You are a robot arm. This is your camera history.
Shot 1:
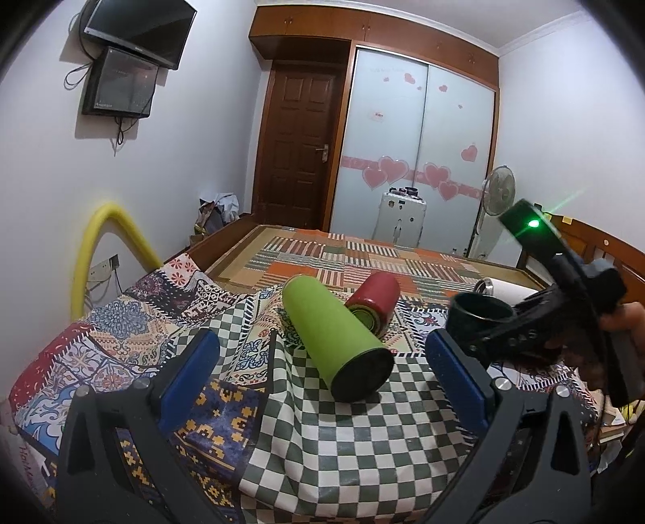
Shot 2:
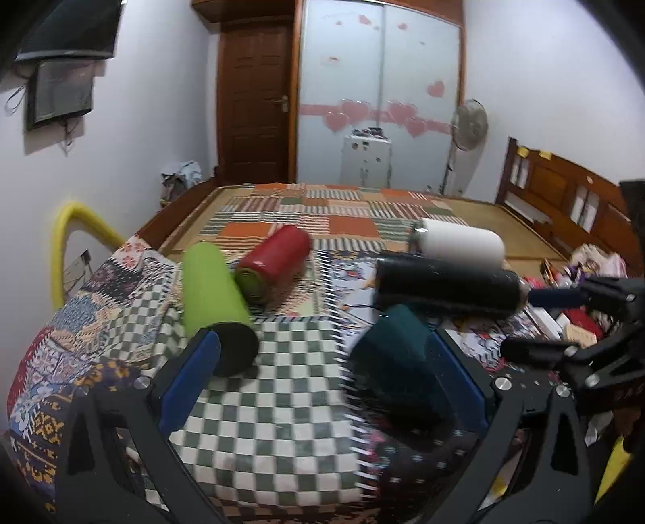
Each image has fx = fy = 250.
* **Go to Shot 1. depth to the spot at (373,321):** 0.9 ft
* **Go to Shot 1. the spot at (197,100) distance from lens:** 4.2 ft
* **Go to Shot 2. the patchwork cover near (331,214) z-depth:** 3.3 ft
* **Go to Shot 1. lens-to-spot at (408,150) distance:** 6.5 ft
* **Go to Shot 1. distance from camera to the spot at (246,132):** 7.8 ft
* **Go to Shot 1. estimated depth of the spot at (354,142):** 6.6 ft
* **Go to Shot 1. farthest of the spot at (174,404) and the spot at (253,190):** the spot at (253,190)
